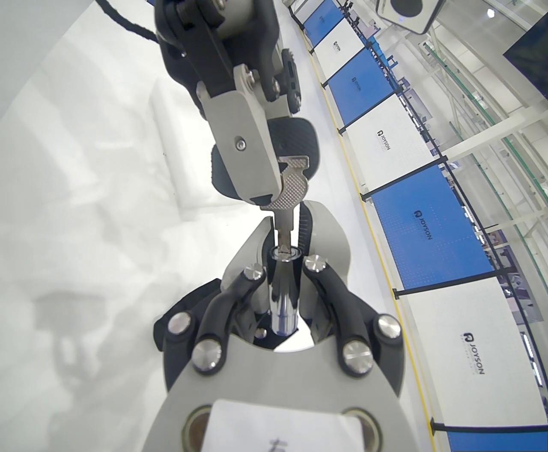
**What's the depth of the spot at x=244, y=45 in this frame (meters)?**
0.07

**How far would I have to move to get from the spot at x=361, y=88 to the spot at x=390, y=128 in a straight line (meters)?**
1.13

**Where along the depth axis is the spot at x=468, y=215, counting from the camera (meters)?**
2.35

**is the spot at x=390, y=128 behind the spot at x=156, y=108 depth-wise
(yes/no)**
yes

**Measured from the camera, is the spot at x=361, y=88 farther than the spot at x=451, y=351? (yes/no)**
yes

